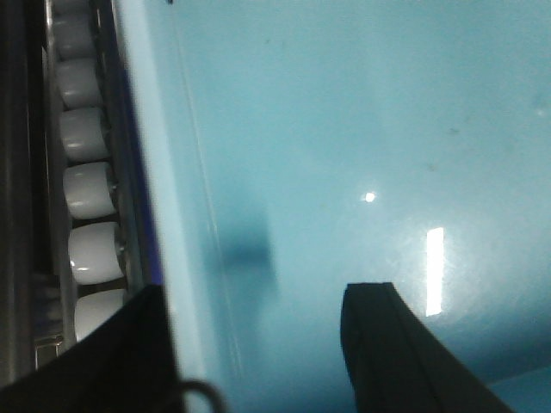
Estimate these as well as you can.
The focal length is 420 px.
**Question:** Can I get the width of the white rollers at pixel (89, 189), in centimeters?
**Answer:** The real width of the white rollers at pixel (89, 189) is roughly 2.6 centimeters.

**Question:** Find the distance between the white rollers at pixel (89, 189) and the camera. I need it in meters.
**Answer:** Measured from the camera, the white rollers at pixel (89, 189) is 0.248 meters away.

